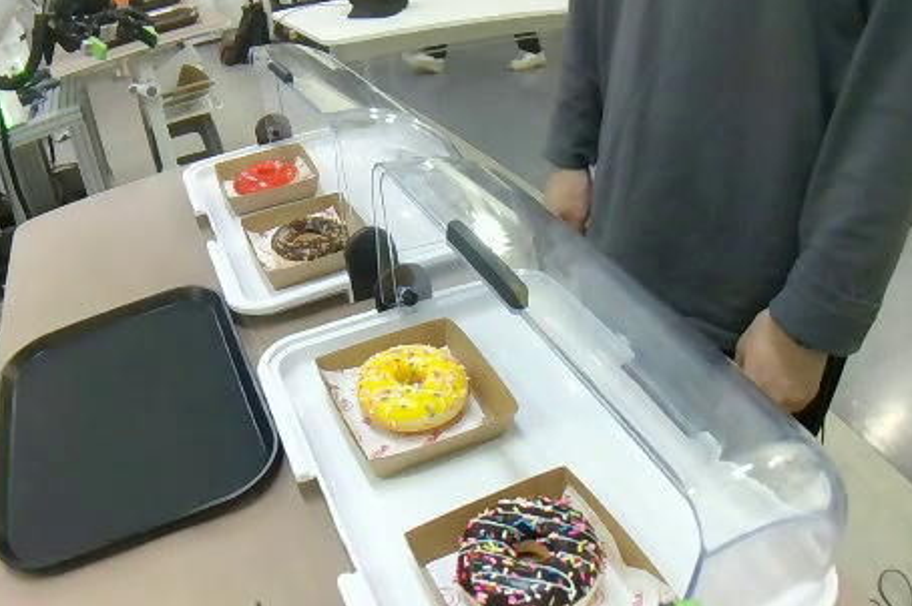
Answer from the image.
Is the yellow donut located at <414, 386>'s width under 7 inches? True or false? True
